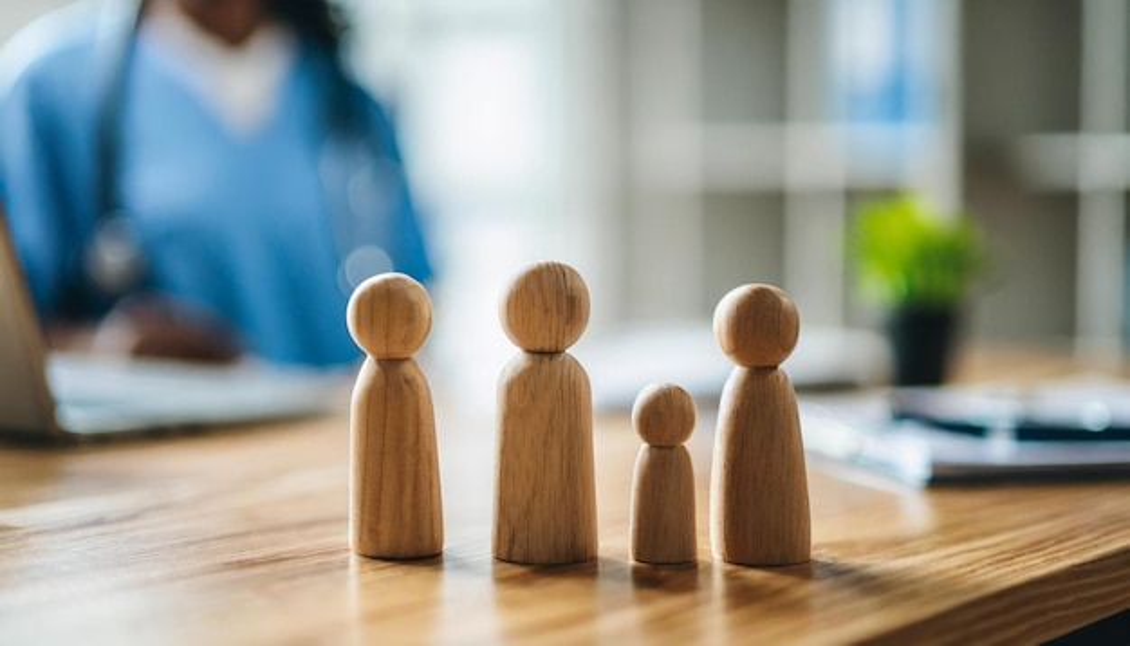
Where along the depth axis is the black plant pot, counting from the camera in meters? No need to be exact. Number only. 1.7
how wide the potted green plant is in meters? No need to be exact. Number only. 0.1
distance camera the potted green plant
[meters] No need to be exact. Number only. 1.8
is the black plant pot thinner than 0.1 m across Yes
